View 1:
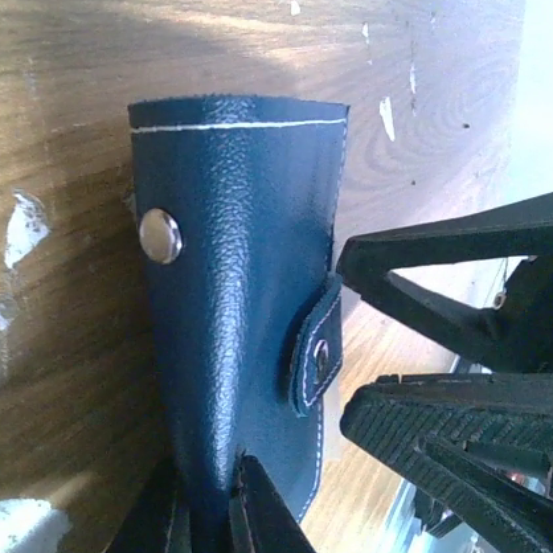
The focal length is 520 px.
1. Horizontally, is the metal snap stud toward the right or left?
left
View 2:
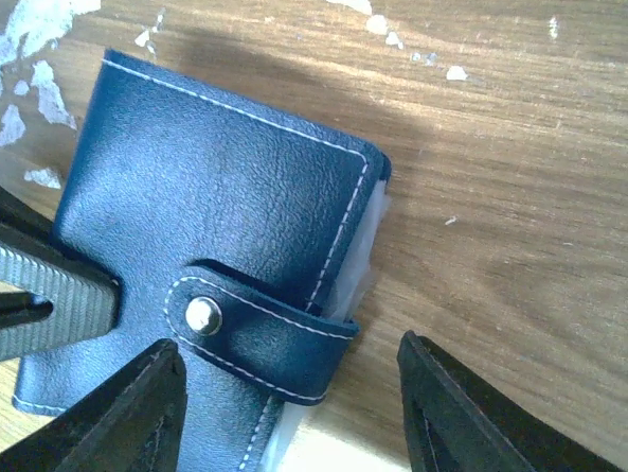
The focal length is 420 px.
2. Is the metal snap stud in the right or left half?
left
